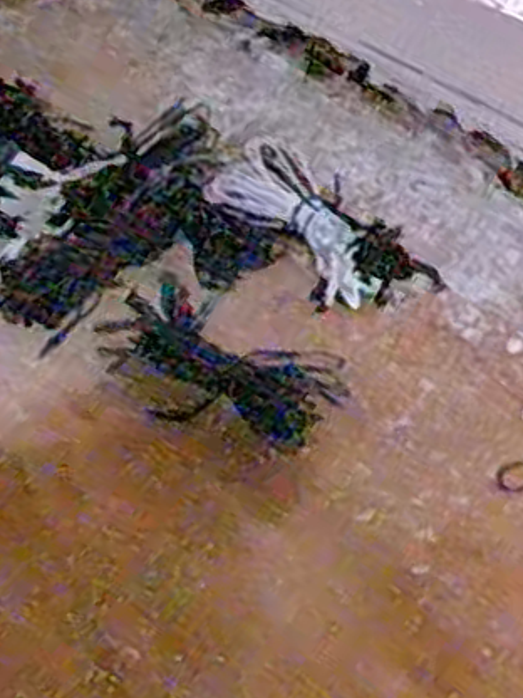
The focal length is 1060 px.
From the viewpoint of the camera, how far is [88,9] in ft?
2.876

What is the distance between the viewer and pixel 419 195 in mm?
711

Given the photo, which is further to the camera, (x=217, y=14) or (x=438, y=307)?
(x=217, y=14)

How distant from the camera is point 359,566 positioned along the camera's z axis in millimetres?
512

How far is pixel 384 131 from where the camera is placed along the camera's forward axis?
0.769 meters

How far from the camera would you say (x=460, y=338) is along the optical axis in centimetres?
61.1

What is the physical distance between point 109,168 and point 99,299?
91 mm

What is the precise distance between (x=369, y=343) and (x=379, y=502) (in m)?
0.107

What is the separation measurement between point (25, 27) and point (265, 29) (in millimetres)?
193

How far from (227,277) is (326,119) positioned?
205 millimetres

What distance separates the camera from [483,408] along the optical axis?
1.877 feet

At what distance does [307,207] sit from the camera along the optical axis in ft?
2.116

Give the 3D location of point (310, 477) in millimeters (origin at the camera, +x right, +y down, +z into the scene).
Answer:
(25, 64, 543)

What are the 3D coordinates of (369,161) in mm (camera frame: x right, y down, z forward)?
(76, -131, 736)

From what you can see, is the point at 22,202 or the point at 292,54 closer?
the point at 22,202

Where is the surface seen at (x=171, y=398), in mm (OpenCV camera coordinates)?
(-47, 26, 576)

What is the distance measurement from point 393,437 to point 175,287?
0.158 meters

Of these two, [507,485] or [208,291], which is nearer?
[507,485]

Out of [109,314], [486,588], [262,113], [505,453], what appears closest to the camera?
[486,588]

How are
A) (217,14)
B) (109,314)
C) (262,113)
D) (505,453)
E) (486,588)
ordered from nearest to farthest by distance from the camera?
(486,588)
(505,453)
(109,314)
(262,113)
(217,14)

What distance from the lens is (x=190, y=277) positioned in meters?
0.634

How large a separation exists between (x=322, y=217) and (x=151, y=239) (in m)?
0.104

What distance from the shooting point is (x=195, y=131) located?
660mm
